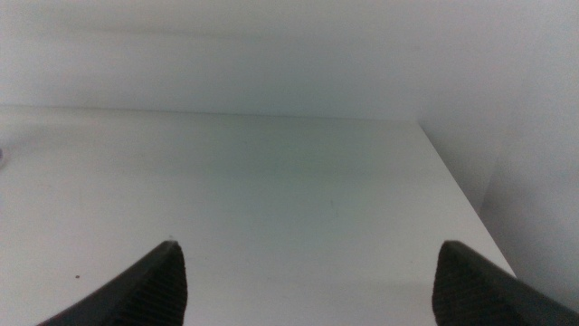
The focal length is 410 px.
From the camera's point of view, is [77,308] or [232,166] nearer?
[77,308]

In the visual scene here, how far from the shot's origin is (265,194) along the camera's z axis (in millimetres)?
448

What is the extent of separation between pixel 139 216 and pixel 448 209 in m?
0.319

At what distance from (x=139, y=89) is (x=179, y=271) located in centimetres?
56.2

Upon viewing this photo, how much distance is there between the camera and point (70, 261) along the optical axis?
0.344m

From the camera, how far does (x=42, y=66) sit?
0.602 meters

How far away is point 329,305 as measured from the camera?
0.314 metres

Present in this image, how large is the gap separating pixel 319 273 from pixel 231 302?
7.9cm

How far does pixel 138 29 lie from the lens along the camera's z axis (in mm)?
577

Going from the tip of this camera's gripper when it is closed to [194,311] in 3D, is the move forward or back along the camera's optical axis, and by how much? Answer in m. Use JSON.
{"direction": "forward", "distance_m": 0.185}

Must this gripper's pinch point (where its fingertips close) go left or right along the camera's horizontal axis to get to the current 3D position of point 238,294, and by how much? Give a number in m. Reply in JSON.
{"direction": "left", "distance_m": 0.043}

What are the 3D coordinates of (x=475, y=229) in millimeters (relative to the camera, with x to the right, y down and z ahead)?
(192, 64, 411)

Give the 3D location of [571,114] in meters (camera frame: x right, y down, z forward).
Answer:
(0.365, -0.064, 0.519)

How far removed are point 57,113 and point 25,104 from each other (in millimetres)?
63

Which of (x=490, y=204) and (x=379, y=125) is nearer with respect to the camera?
(x=379, y=125)

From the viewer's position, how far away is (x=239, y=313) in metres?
0.304

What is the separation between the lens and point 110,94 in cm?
62.5

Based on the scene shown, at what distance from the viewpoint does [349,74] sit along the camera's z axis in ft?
2.006

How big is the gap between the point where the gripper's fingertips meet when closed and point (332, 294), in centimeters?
22.0

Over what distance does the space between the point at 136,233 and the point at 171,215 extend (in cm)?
3.8

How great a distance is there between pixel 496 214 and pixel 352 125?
0.931 ft

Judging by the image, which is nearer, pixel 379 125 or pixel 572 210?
pixel 572 210

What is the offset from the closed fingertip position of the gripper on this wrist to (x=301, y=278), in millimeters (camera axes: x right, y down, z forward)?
(8, 62, 220)

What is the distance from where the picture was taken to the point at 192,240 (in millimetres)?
375

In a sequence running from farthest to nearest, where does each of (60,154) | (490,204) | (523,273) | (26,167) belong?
(490,204) → (523,273) → (60,154) → (26,167)

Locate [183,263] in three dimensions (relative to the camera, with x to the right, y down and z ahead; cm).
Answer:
(-2.8, 2.8, 11.6)

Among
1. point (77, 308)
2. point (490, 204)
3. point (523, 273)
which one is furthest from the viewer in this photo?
point (490, 204)
